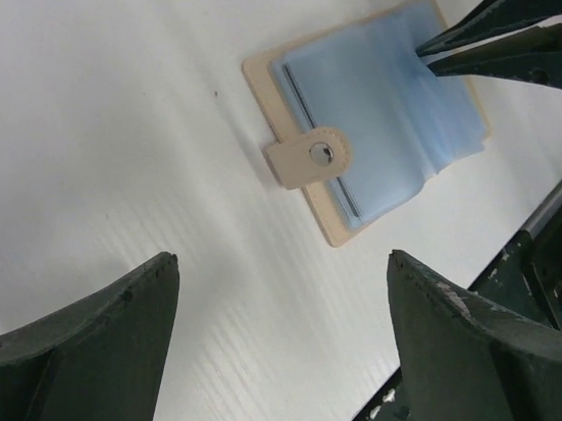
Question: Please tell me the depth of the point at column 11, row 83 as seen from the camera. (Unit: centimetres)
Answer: 16.1 cm

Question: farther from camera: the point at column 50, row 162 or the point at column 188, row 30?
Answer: The point at column 188, row 30

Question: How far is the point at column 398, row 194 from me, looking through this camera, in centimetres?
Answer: 24.8 cm

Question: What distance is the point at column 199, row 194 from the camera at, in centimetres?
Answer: 19.3 cm

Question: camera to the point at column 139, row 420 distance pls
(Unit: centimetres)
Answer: 10.8 cm

